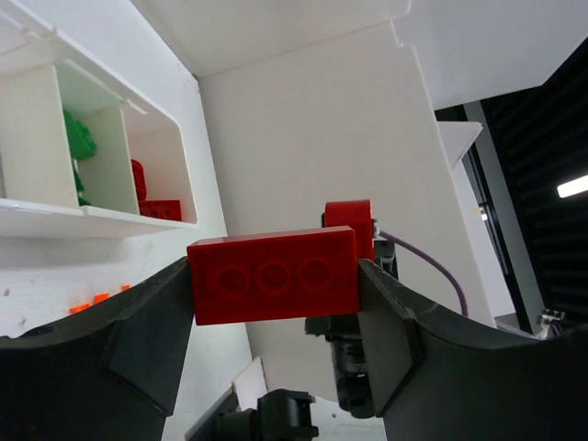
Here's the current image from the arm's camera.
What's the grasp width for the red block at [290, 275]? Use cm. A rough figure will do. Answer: Around 3 centimeters across.
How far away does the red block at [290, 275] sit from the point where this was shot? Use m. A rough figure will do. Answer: I'd say 0.13 meters.
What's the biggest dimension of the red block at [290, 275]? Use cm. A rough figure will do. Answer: Best guess, 6 centimeters.
